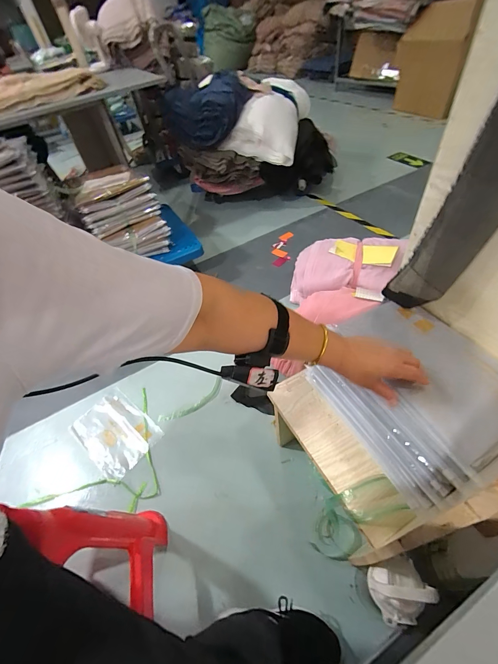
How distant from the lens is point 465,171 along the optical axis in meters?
0.422

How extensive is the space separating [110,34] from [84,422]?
1.929m

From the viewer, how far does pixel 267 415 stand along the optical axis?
39.03 inches

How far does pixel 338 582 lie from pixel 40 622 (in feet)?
2.146

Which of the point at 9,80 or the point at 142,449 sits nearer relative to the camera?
the point at 142,449

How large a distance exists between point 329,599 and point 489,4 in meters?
1.023

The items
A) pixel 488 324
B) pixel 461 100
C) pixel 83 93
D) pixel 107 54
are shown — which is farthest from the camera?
pixel 107 54

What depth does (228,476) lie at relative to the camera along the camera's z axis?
907 mm

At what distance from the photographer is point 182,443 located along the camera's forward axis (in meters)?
0.981

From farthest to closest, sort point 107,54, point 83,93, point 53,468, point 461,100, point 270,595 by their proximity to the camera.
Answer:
point 107,54 > point 83,93 > point 53,468 > point 270,595 > point 461,100

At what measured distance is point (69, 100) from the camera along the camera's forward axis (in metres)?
1.253

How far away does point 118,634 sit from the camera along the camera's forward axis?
29.9 cm

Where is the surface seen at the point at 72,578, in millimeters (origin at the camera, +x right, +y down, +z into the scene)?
(-204, 285, 346)

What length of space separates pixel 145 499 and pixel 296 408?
570 mm

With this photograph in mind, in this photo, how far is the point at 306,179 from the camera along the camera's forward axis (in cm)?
170.9

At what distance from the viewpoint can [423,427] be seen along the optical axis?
0.435m

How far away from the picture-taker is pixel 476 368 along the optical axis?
482 mm

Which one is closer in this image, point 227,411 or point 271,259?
point 227,411

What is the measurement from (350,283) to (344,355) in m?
0.768

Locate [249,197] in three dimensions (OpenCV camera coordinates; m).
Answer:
(0.004, -0.857, 1.905)

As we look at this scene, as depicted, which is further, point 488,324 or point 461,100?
point 488,324

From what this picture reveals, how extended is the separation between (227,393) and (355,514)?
1.935 feet

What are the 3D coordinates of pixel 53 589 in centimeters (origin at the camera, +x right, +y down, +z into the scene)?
(-20.8, 27.4, 31.8)
